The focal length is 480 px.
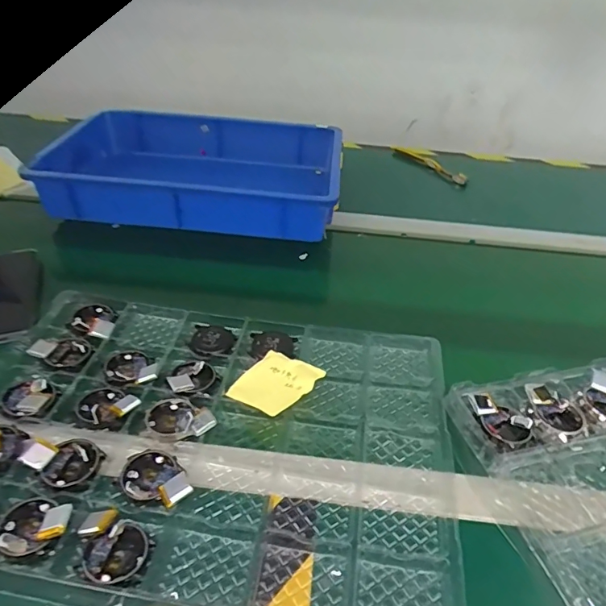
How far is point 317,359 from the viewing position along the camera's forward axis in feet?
1.727

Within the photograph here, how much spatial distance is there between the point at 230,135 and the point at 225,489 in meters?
0.614

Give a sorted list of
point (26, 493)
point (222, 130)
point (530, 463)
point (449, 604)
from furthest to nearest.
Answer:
point (222, 130) → point (530, 463) → point (26, 493) → point (449, 604)

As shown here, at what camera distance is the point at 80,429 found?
1.416 feet

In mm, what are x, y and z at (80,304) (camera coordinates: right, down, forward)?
(-257, 1, 553)

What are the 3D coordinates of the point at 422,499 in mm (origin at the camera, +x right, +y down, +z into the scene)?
(99, 163, 399)

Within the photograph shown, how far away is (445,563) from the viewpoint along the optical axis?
0.352 meters

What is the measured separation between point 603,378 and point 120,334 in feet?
1.655

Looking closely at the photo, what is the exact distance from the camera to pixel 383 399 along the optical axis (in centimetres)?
48.2

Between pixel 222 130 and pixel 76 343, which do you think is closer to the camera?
pixel 76 343

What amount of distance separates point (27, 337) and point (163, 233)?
0.771 ft

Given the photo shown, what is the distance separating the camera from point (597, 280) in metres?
0.678

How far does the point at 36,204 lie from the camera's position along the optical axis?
2.294 ft

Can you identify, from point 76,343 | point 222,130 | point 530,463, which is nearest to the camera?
point 530,463

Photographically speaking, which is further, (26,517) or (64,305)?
(64,305)

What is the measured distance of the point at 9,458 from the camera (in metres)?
0.398

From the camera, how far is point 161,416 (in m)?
0.450

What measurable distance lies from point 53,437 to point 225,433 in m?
0.150

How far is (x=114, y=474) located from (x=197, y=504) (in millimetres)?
82

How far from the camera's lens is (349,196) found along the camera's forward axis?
2.561 ft

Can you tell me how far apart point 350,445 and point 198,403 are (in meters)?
0.149

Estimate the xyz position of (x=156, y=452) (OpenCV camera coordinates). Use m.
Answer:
(-0.125, 0.128, 0.410)

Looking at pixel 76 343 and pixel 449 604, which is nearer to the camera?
pixel 449 604
